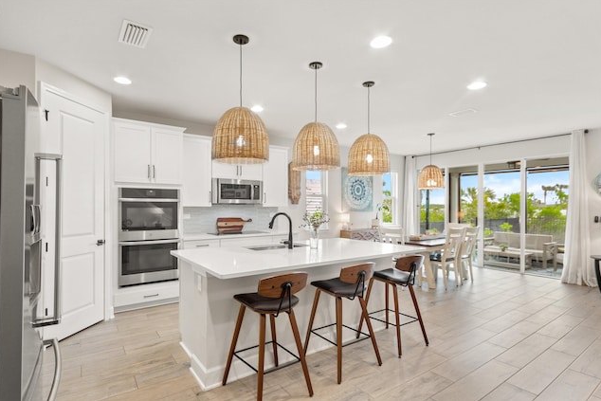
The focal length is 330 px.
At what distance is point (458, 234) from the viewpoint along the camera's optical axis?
5.42 metres

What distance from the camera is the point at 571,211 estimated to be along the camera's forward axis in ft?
18.7

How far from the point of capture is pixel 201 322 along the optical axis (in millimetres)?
2540

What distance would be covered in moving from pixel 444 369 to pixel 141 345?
2.68 metres

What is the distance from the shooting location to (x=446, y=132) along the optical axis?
5805mm

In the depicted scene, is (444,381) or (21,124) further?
(444,381)

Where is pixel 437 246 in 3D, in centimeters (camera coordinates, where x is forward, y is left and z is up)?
(523, -216, -73)

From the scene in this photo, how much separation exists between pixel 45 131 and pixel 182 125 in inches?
90.3

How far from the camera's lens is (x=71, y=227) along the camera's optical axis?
3340 mm

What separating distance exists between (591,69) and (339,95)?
94.7 inches

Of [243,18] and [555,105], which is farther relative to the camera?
[555,105]

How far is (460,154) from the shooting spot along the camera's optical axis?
752cm

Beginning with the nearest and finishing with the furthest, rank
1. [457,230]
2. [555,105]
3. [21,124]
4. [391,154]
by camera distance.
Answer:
1. [21,124]
2. [555,105]
3. [457,230]
4. [391,154]

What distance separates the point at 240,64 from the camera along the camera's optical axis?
3053 millimetres

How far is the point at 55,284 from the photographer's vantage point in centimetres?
140

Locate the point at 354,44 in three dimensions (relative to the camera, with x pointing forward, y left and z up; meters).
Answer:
(2.65, -0.43, 1.25)

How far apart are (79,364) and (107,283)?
3.86 ft

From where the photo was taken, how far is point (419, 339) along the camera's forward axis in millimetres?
3263

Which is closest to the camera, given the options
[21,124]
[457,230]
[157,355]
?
[21,124]

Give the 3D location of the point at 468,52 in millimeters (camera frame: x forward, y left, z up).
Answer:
(2790, -1415, 1244)

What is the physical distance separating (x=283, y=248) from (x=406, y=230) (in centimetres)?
574

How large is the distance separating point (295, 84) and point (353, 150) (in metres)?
0.99
